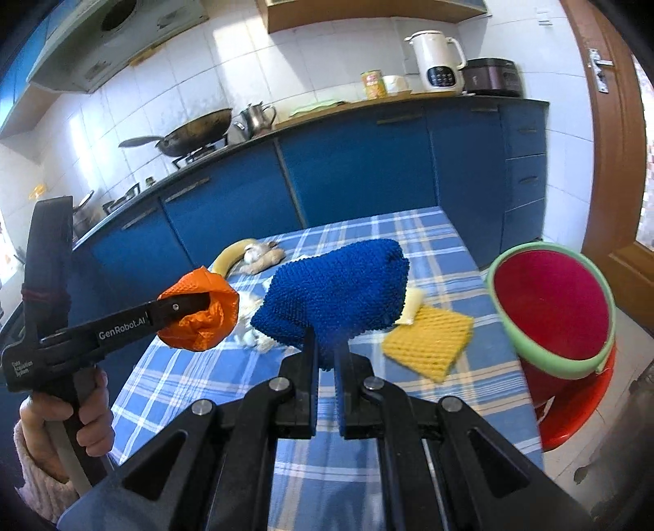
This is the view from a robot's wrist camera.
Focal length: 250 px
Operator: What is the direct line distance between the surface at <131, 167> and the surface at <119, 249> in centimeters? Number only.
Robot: 60
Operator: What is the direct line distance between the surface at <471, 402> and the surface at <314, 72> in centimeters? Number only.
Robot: 129
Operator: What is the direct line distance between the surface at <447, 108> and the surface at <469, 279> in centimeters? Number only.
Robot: 67
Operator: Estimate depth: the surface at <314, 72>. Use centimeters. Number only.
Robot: 91
